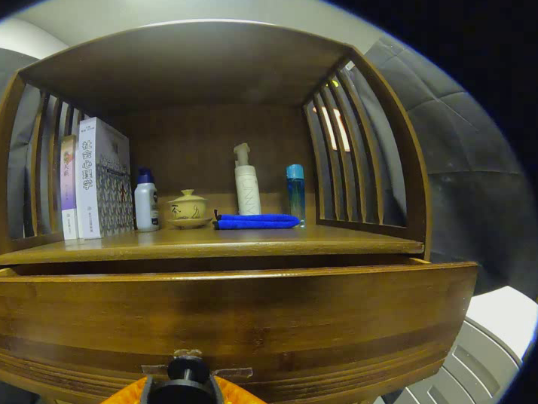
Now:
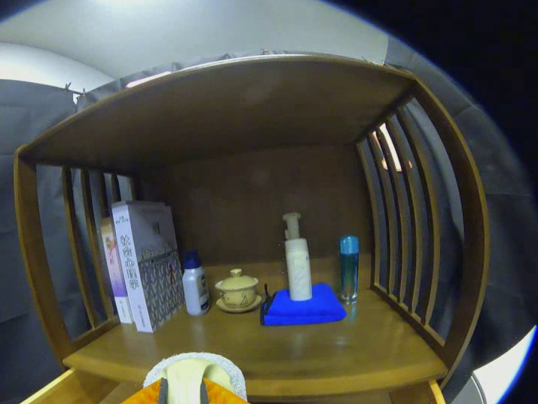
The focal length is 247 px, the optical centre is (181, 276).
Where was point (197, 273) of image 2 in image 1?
[149, 187]
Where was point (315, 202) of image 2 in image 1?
[262, 147]
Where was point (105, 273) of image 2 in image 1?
[57, 187]
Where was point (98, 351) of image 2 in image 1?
[39, 249]
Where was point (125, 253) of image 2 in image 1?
[84, 156]
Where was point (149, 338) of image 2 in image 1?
[95, 241]
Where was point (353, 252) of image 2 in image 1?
[299, 178]
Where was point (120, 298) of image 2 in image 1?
[67, 211]
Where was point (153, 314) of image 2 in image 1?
[102, 219]
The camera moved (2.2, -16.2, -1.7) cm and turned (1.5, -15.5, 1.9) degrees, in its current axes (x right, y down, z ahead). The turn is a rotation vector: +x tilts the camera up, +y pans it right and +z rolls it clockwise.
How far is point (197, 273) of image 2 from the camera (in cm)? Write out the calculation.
Match in image 1: (149, 187)
Lens distortion: too large to triangulate
Estimated depth: about 43.3 cm
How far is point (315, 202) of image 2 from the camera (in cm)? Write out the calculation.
Match in image 1: (262, 147)
Lens distortion: too large to triangulate
Estimated depth: about 43.0 cm
